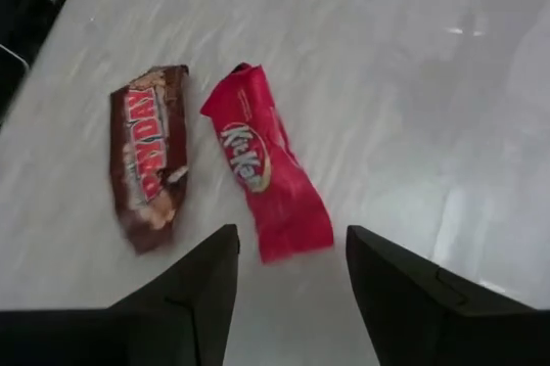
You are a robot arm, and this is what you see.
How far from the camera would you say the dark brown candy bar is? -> approx. 141 millimetres
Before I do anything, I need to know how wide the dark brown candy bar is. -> approx. 31 millimetres
